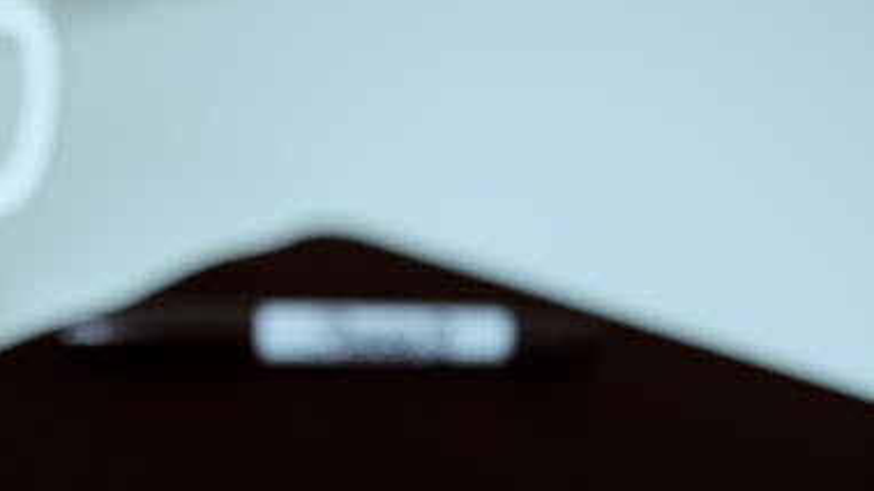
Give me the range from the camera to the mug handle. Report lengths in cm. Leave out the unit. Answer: 82.9
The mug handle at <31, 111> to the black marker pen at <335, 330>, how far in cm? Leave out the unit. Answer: 10.5
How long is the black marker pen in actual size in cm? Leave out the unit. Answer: 13.2
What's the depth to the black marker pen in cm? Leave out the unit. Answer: 79.5
